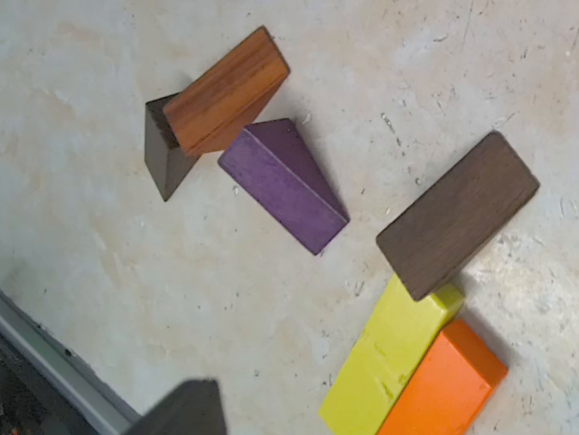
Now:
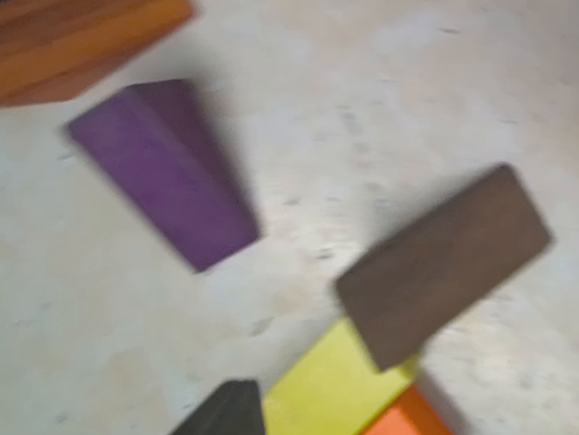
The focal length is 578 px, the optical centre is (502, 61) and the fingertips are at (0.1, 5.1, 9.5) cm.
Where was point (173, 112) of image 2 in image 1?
[282, 139]
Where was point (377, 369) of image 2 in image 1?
[415, 299]
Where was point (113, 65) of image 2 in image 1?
[247, 117]
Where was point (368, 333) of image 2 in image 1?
[403, 272]
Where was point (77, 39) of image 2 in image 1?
[223, 103]
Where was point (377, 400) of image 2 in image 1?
[430, 329]
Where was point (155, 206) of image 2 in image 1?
[277, 209]
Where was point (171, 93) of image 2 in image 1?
[283, 128]
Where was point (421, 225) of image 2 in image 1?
[433, 188]
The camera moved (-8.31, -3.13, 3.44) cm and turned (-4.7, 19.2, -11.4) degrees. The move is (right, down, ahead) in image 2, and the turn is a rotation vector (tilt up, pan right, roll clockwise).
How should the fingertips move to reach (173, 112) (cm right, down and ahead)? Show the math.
In image 1: (282, 139)
Lens distortion: small
Without the rotation = (282, 139) rotated by (4.7, -19.2, 11.4) degrees = (10, 26)
Disparity in x = 10 − 173 = -163 px
Pixels from centre = 10 − 502 = -492 px
Depth = (focal length × move right − pixels from centre × move ahead) ÷ disparity = (578 × (-8.31) − (-492) × 3.44) ÷ (-163) = (-4803.18 − (-1692.48)) ÷ (-163) = -3110.7 ÷ (-163) = 19.1 cm
Right of the camera ≈ -10.9 cm
Down from the camera ≈ 1.5 cm
From the fingertips = (right, down, depth) − fingertips = (-10.9, 1.5, 19.1) − (0.1, 5.1, 9.5) = (-11.0, -3.6, 9.6) cm
Would closing now pinch that exact spot? no
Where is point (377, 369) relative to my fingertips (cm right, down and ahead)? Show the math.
In image 1: (415, 299)
Lens distortion: small
Without the rotation = (415, 299) rotated by (4.7, -19.2, 11.4) degrees = (157, 228)
Disparity in x = 157 − 377 = -220 px
Pixels from centre = 157 − 502 = -345 px
Depth = (focal length × move right − pixels from centre × move ahead) ÷ disparity = (578 × (-8.31) − (-345) × 3.44) ÷ (-220) = (-4803.18 − (-1186.8)) ÷ (-220) = -3616.38 ÷ (-220) = 16.4 cm
Right of the camera ≈ -3.6 cm
Down from the camera ≈ 8.1 cm
From the fingertips = (right, down, depth) − fingertips = (-3.6, 8.1, 16.4) − (0.1, 5.1, 9.5) = (-3.7, 3.0, 6.9) cm
Would closing now pinch that exact spot? no
